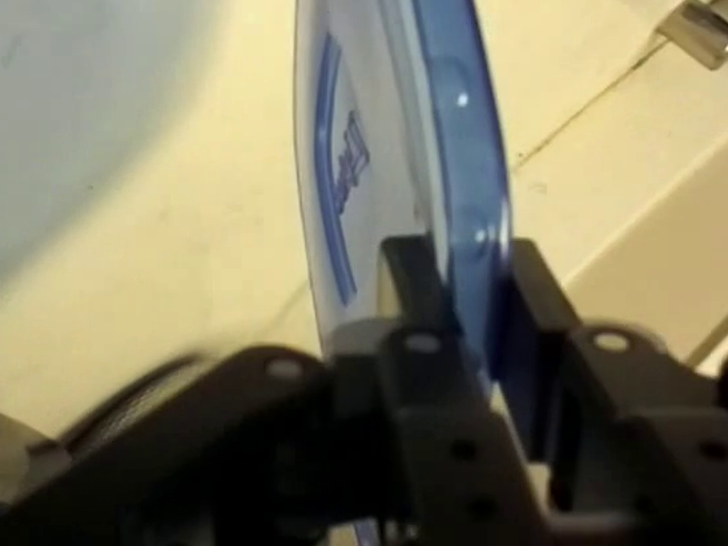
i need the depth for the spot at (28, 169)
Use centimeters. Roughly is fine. roughly 31 centimeters
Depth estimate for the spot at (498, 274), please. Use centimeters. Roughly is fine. roughly 15 centimeters
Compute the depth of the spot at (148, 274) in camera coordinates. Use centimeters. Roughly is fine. roughly 45 centimeters
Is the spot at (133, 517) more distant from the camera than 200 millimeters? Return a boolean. false
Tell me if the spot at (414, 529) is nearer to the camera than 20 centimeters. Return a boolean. true
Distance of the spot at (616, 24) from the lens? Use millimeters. roughly 755 millimeters
